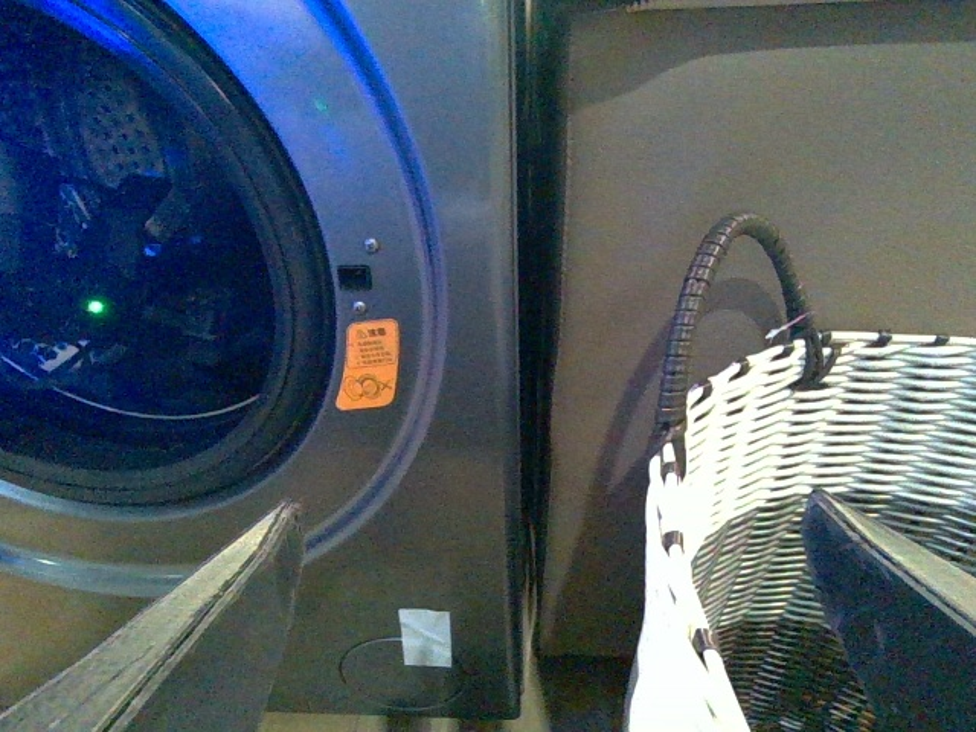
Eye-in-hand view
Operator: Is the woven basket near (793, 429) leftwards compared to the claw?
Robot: No.
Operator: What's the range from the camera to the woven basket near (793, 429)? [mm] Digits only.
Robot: 353
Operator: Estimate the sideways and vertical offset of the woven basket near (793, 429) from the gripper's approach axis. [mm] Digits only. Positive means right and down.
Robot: 170, 136
